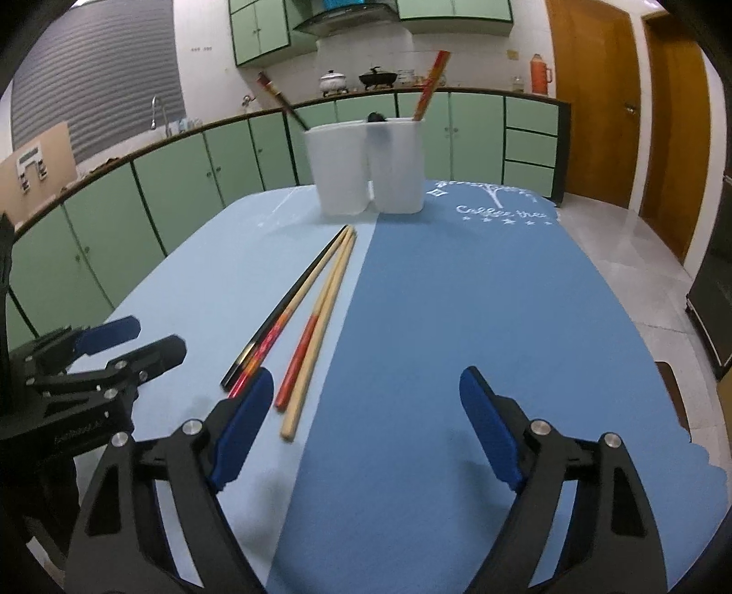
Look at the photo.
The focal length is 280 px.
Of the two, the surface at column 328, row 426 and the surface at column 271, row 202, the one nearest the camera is the surface at column 328, row 426.
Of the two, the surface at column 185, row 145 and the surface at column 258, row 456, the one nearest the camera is the surface at column 258, row 456.
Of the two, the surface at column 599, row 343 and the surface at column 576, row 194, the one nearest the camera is the surface at column 599, row 343.
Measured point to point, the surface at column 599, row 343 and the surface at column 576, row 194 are 2569 mm apart.
